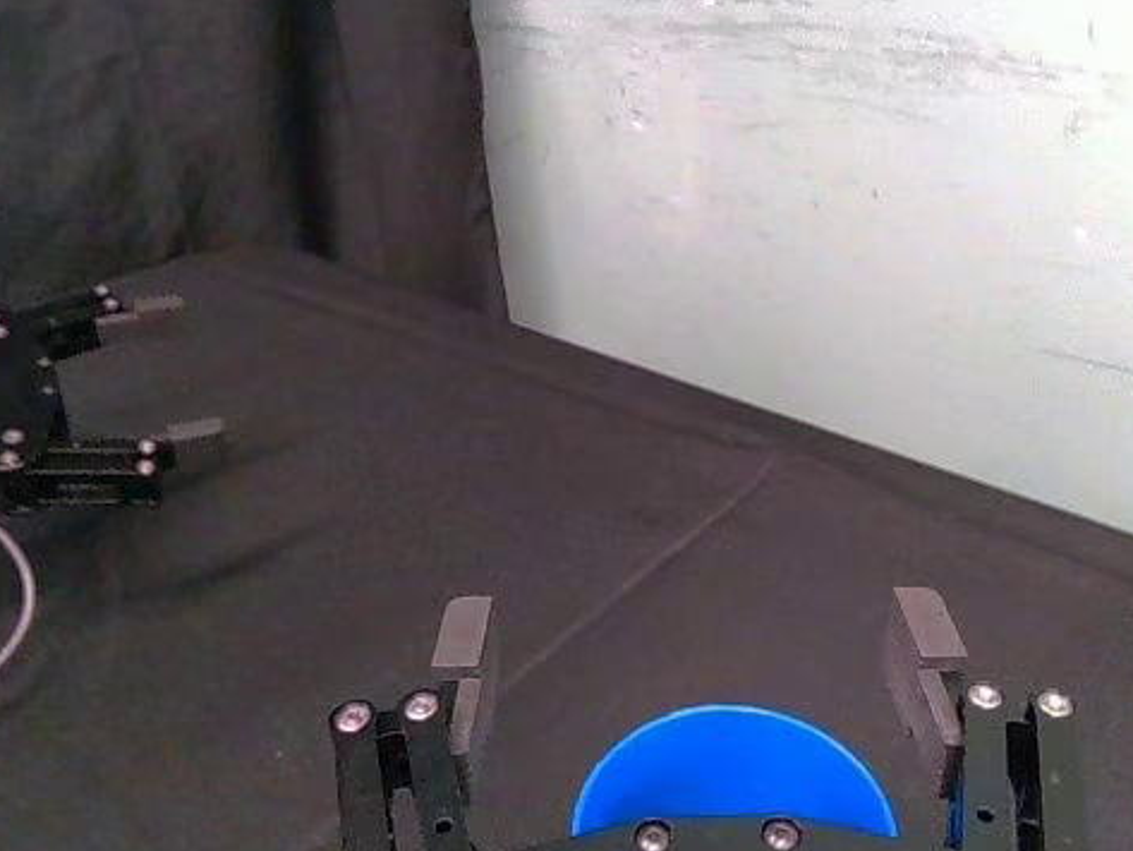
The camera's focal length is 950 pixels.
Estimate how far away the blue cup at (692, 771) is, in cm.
20.0
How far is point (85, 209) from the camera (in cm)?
74.1
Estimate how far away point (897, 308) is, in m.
0.744
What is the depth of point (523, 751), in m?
0.323
